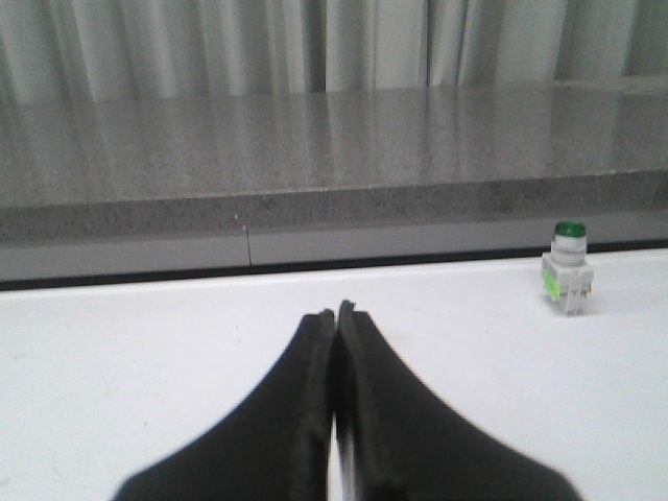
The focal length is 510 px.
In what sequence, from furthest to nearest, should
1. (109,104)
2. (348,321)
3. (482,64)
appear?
1. (482,64)
2. (109,104)
3. (348,321)

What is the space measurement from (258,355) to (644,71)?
3.815ft

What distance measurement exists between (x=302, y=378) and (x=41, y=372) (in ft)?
1.328

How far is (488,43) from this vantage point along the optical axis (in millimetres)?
1125

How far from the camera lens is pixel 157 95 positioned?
43.78 inches

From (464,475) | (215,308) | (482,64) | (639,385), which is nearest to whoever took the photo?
(464,475)

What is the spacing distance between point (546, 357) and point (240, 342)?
0.248m

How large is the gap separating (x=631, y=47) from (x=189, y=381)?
1185 millimetres

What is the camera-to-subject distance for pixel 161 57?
1064 mm

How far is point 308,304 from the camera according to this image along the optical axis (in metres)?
0.487

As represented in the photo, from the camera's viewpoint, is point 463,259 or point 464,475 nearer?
point 464,475

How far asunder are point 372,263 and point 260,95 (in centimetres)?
66.8

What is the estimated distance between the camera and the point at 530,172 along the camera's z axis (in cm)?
52.4

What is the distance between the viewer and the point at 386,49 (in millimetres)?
1079

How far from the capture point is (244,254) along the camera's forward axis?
539 millimetres

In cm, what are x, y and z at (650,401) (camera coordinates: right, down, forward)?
(21.8, 12.0, 35.6)

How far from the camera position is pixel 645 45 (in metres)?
1.148

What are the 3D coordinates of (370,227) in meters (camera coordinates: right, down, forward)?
(0.036, 0.000, 0.529)

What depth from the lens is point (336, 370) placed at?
110 millimetres

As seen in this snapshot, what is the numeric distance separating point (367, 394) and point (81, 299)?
0.504 m

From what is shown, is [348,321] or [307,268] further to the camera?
[307,268]

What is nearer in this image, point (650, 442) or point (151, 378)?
point (650, 442)

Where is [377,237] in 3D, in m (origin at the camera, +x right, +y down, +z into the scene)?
(0.045, 0.011, 0.538)
